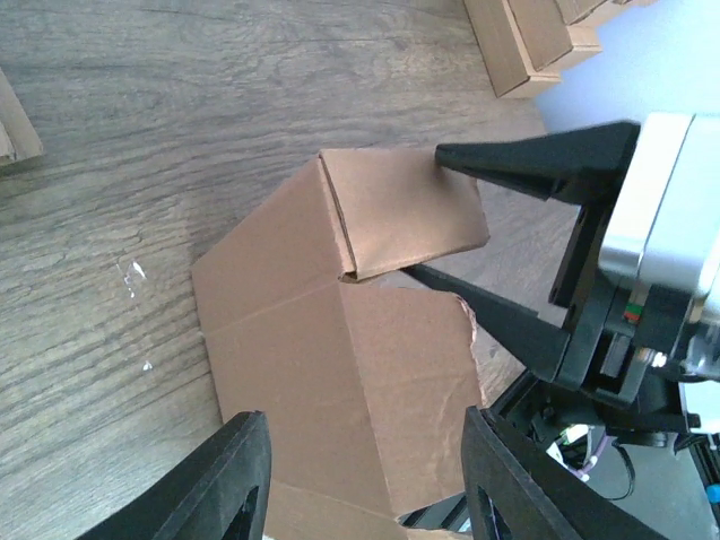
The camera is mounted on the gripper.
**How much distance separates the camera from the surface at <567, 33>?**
53.1 centimeters.

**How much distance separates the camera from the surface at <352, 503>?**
17.9 centimeters.

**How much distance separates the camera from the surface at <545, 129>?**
66.7 centimeters.

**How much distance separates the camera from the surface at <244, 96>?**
36.9 centimeters.

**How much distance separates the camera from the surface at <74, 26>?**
30.1 centimeters.

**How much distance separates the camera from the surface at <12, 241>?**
25.6 centimeters.

